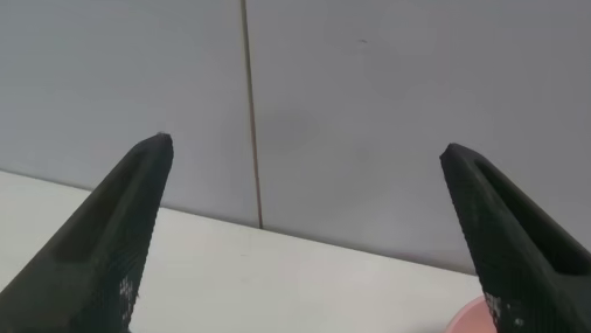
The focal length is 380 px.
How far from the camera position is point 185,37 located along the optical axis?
0.852 ft

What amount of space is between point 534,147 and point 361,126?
109 millimetres

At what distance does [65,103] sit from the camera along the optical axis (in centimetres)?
33.2

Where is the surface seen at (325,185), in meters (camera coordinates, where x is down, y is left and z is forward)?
(0.015, -0.024, 0.315)

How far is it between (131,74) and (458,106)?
0.783 feet

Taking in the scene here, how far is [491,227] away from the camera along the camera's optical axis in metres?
0.097

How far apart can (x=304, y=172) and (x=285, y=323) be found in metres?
0.120

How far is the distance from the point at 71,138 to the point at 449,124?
0.338 m

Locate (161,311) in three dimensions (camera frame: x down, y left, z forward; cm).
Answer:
(11.8, 10.9, 30.1)

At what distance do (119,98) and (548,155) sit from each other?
320mm

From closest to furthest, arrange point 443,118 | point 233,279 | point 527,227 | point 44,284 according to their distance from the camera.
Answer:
1. point 44,284
2. point 527,227
3. point 443,118
4. point 233,279

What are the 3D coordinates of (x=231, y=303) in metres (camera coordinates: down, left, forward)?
(0.112, 0.053, 0.309)

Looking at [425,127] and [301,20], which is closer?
[301,20]

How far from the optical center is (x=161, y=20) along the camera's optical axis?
255mm

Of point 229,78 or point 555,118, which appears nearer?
point 555,118

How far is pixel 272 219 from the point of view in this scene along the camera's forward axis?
1.179 ft

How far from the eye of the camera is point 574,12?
0.196 meters

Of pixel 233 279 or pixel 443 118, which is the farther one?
pixel 233 279

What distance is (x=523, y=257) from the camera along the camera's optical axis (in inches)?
3.31

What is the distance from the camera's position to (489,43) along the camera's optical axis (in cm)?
21.4

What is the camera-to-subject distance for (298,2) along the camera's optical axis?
0.226 m

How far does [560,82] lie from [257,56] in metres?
0.180

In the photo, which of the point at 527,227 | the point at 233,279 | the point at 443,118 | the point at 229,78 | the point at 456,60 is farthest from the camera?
the point at 233,279
